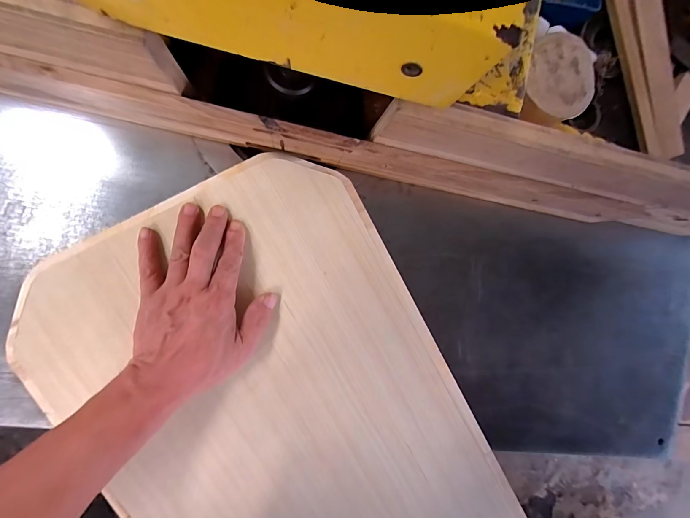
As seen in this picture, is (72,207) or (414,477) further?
(414,477)

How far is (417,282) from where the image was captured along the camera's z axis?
14.54 inches

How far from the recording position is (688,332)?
1.441ft

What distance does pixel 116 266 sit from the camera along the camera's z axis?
0.31 meters

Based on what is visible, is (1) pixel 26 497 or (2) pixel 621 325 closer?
(1) pixel 26 497

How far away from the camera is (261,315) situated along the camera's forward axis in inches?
12.37

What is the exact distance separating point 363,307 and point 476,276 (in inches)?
5.87

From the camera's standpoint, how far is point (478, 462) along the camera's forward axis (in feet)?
1.28

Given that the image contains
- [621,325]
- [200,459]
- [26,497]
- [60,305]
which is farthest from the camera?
[621,325]

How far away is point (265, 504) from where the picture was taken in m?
0.34

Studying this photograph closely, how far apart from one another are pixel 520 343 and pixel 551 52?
0.32m

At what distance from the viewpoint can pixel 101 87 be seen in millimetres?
256

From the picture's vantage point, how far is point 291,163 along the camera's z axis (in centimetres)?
33.1

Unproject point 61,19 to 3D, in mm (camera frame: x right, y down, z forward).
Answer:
(-167, -141, 184)

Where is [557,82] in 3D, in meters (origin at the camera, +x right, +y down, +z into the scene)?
(0.164, -0.135, 0.241)

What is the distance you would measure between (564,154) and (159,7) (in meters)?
0.28

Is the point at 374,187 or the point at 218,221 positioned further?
the point at 374,187

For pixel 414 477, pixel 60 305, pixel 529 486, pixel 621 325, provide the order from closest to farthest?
pixel 60 305 → pixel 414 477 → pixel 621 325 → pixel 529 486

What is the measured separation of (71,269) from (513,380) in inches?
20.32

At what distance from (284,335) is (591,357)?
0.41 metres

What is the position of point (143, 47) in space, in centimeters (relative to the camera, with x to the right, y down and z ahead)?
(-12.6, -13.2, 19.5)

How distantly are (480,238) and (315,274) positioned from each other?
209mm

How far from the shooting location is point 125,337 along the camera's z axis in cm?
31.3
